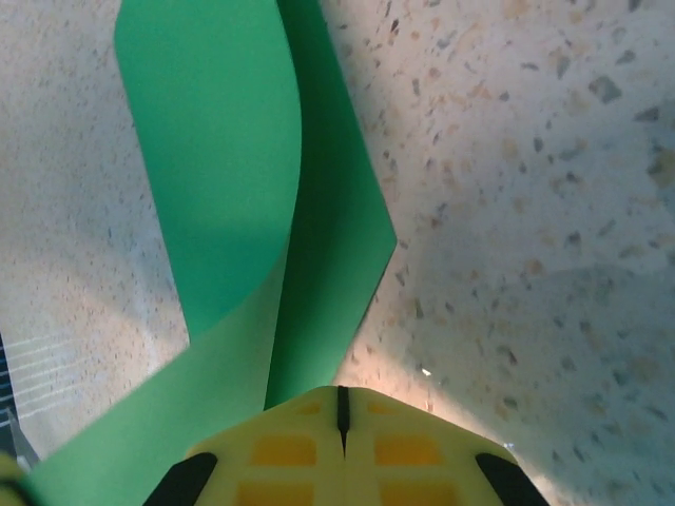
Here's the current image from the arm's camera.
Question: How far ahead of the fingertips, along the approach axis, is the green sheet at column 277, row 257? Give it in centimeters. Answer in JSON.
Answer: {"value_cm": 4.3}

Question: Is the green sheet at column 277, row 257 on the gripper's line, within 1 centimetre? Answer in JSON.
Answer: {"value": false}

